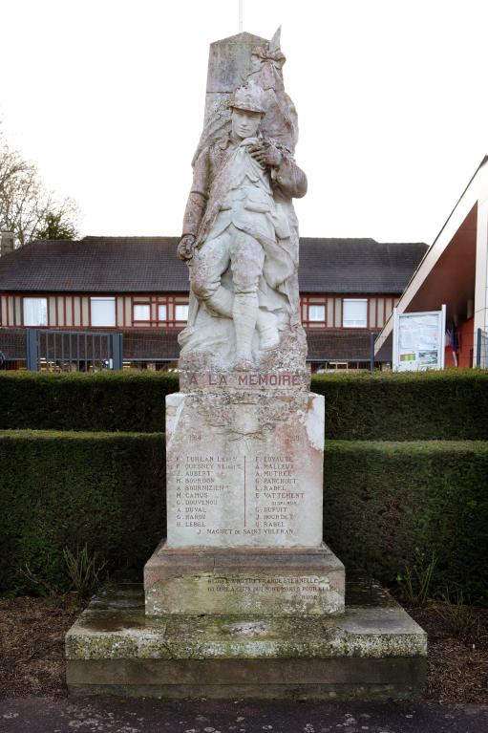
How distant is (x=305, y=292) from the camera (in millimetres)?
30234

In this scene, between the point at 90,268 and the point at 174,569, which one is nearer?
the point at 174,569

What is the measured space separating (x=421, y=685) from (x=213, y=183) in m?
3.29

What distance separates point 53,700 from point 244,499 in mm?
1537

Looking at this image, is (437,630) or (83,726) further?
(437,630)

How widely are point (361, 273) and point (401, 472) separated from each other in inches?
1083

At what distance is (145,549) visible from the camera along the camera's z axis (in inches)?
197

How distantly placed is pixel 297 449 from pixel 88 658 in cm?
169

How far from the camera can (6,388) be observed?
6801mm

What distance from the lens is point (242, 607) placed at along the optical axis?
11.9ft

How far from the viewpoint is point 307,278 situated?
101 ft

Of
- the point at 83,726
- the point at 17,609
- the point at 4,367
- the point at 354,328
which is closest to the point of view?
the point at 83,726

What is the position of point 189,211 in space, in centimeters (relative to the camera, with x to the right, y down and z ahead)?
(-36, -103, 396)

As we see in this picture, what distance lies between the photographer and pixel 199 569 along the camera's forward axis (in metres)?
3.63

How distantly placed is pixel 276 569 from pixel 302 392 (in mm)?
1095

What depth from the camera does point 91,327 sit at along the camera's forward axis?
3047cm

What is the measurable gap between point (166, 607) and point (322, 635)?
95 cm

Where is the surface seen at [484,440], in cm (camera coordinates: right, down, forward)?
(258, 79, 638)

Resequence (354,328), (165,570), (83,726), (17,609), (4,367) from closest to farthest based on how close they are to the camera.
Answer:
1. (83,726)
2. (165,570)
3. (17,609)
4. (4,367)
5. (354,328)

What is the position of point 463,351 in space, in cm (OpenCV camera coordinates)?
(829, -58, 2245)

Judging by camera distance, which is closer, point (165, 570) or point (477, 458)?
point (165, 570)

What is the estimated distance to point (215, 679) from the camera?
334cm

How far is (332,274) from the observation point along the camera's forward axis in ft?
102
